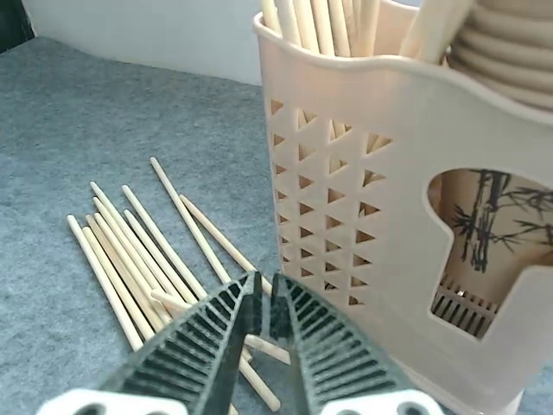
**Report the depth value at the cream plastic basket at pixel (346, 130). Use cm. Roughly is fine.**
15

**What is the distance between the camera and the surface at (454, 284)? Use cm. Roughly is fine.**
16

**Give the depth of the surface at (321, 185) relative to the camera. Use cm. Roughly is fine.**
17

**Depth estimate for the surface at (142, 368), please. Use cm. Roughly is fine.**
8

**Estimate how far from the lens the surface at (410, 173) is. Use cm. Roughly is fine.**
13

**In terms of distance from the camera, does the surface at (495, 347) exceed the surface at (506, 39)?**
yep

